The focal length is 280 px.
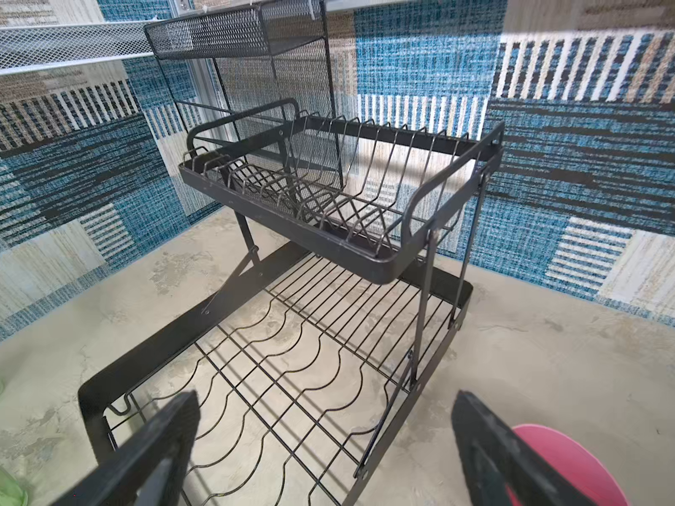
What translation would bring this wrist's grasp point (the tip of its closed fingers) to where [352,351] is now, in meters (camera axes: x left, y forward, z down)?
(-0.024, 0.284, 0.072)

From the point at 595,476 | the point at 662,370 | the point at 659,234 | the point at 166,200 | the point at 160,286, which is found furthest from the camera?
the point at 166,200

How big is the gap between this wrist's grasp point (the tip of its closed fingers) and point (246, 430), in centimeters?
28.8

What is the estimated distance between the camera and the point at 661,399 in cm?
33.4

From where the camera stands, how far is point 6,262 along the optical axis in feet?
1.631

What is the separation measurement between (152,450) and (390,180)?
1.797 feet

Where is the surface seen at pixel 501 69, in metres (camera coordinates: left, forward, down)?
(-0.217, 0.386, -0.229)

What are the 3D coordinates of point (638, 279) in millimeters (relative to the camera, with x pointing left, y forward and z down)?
(-424, 422, 35)

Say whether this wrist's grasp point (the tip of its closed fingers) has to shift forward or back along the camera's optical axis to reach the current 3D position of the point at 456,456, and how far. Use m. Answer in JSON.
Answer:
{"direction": "forward", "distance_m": 0.209}

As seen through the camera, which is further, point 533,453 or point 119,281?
point 119,281

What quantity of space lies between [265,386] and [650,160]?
1.742ft

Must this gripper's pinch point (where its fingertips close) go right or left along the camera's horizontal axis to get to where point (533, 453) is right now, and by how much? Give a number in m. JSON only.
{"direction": "right", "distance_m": 0.052}

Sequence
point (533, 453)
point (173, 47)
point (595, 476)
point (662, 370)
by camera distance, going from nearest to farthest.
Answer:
point (533, 453) → point (595, 476) → point (662, 370) → point (173, 47)

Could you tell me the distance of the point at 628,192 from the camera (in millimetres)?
381

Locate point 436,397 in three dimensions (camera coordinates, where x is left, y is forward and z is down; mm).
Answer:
(-117, 348, 162)

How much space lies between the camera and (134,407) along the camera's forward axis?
34.3cm

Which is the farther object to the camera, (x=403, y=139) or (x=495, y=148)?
(x=403, y=139)

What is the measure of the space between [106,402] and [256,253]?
0.245 m

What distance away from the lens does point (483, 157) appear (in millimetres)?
278

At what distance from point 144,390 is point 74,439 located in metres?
0.090

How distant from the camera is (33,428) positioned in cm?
34.9

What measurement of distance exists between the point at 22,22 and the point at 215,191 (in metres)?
0.527

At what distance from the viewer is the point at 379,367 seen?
372 mm

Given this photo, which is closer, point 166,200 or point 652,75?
point 652,75

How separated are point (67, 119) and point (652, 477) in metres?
0.941

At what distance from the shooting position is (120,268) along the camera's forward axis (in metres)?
0.658

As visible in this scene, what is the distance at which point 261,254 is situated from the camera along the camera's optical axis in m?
0.587
